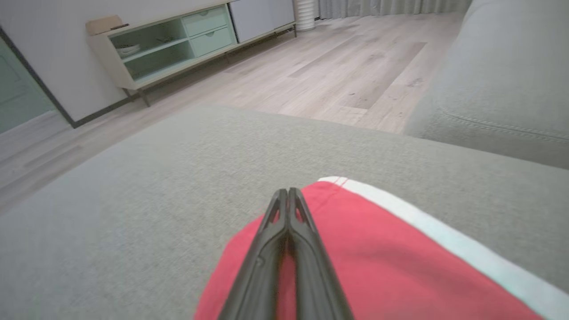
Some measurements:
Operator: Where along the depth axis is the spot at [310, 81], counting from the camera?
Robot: 1438 mm
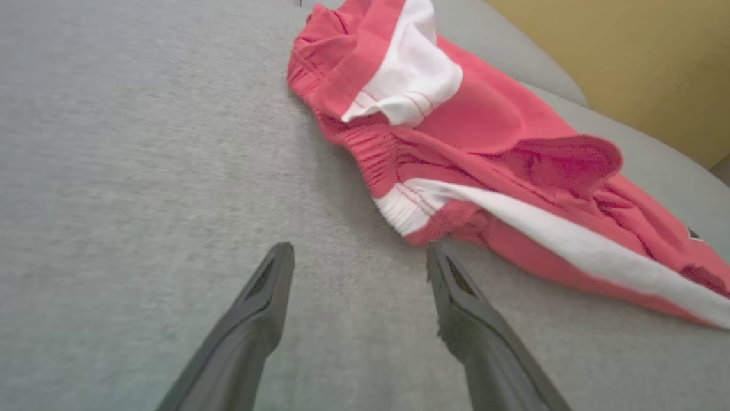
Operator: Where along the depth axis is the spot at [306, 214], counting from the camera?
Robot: 137 mm
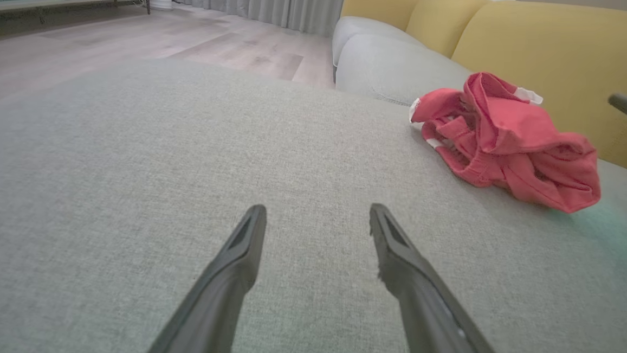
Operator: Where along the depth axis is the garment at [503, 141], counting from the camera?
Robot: 216 mm
